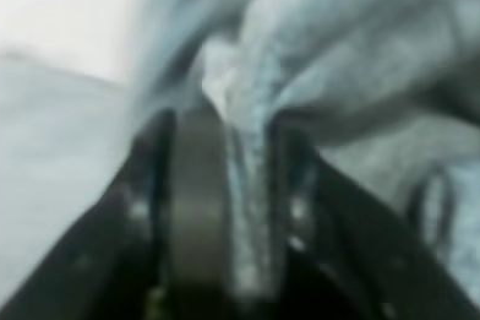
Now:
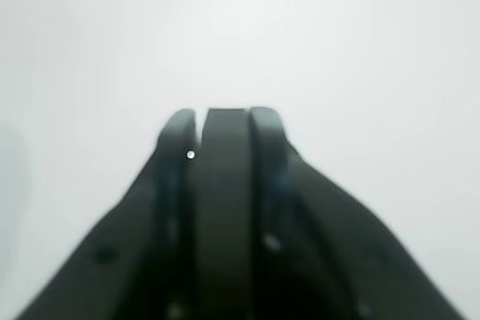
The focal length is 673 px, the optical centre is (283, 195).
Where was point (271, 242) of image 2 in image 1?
on the gripper
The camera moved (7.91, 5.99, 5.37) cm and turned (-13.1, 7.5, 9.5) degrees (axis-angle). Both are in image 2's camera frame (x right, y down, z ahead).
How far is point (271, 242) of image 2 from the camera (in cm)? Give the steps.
Match in image 1: it moves with the camera, so can't triangulate
Estimated depth ≈ 9.3 cm
